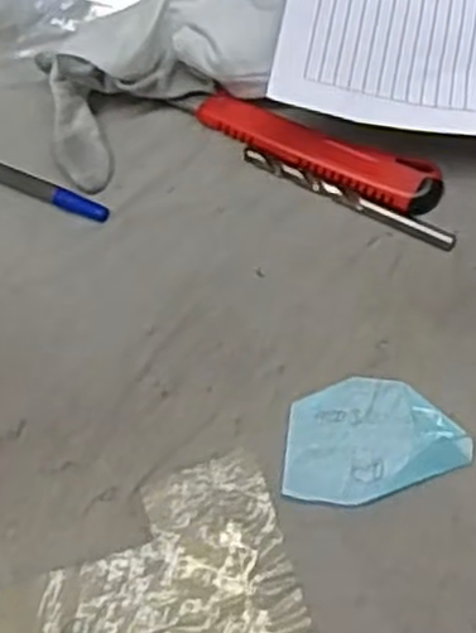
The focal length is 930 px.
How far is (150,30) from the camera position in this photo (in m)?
0.397

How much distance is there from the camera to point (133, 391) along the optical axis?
387 millimetres

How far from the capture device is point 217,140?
1.372ft

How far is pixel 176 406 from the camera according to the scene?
0.383 meters

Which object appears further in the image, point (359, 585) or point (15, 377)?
point (15, 377)

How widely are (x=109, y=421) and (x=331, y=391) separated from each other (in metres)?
0.089

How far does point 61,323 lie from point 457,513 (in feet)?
0.582

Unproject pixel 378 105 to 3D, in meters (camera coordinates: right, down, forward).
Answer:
(0.058, -0.088, 0.376)

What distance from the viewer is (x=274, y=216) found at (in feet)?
1.327

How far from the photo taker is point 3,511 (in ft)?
1.249

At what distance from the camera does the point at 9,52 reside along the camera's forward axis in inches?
17.26

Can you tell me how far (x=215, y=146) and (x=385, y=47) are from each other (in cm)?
9.0

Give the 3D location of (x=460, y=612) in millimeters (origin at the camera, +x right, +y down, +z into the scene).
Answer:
(81, 107, 347)

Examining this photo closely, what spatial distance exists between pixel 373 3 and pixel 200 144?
10.0cm

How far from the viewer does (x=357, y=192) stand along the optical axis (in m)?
0.397

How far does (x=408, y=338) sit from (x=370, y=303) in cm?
2.2

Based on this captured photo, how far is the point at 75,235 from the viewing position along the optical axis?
412mm

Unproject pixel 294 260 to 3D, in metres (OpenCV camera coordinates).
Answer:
(0.024, -0.024, 0.396)

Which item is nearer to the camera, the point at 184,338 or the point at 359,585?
the point at 359,585

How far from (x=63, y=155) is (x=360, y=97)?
0.439 feet
